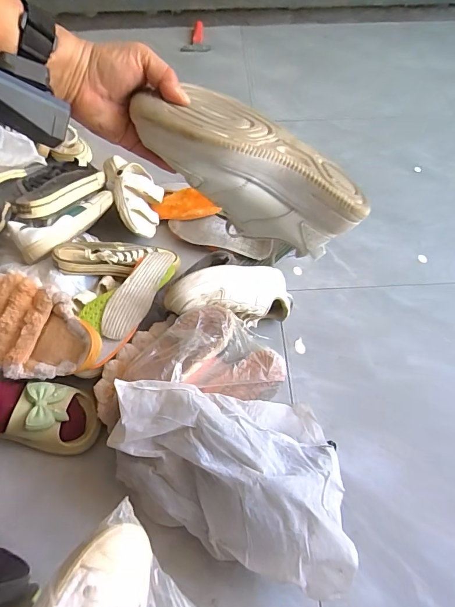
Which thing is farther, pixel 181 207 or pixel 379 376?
pixel 181 207

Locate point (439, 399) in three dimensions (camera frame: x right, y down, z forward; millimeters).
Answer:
(354, 161, 670)

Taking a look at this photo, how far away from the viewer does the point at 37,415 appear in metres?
0.613

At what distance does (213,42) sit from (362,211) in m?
1.245

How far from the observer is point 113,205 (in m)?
0.845

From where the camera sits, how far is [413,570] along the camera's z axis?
1.847ft

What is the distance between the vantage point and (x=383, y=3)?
1322 mm

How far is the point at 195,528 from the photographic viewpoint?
55.5 centimetres

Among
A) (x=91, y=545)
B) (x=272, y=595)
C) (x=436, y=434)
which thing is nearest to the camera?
(x=91, y=545)

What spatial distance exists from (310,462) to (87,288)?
50.0cm

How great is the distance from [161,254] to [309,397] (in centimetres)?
38.9

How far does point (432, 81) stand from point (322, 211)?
1.076 metres

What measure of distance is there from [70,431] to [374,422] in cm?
50.0

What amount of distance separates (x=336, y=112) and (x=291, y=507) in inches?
42.97

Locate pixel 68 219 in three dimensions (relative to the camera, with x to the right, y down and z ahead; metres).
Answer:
(-0.306, -0.161, 0.775)

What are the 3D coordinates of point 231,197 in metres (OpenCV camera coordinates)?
(0.004, -0.105, 0.395)

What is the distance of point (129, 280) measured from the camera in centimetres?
73.6

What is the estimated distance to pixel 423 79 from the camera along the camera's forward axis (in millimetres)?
1176

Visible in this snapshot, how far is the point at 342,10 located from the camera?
51.99 inches

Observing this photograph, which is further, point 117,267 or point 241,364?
point 117,267

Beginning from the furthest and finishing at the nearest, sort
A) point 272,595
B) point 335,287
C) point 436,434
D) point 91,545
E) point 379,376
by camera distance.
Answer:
1. point 335,287
2. point 379,376
3. point 436,434
4. point 272,595
5. point 91,545

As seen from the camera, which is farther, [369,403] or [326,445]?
[369,403]

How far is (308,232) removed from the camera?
41.8cm
